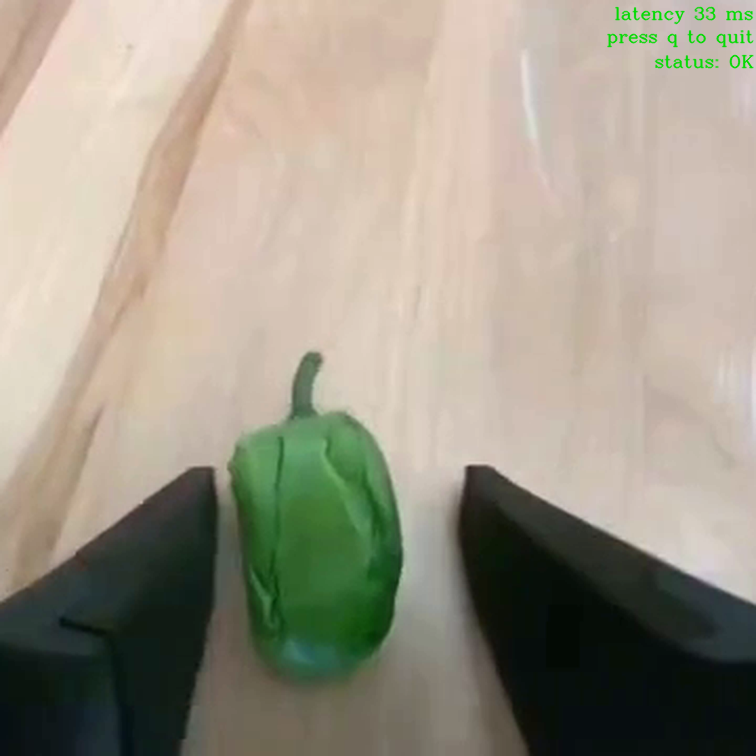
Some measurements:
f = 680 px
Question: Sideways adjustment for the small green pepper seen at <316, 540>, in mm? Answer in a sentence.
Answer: The off-center distance of the small green pepper seen at <316, 540> from the gripper centerline is 6 millimeters to the left.

